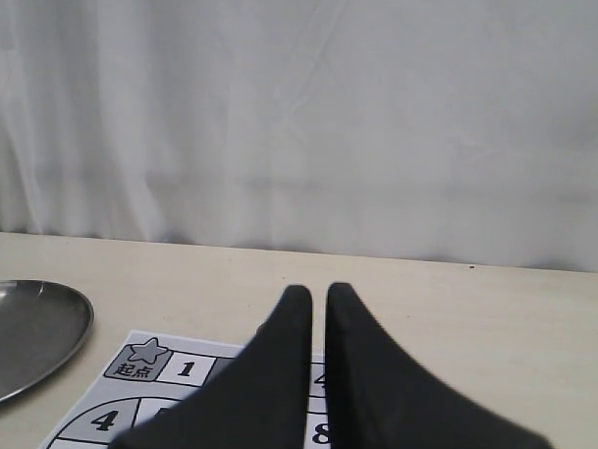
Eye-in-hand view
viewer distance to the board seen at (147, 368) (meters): 0.491
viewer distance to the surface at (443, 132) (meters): 0.658
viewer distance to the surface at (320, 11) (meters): 0.621
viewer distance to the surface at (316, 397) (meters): 0.453
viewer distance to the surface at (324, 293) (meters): 0.634
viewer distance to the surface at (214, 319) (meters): 0.575
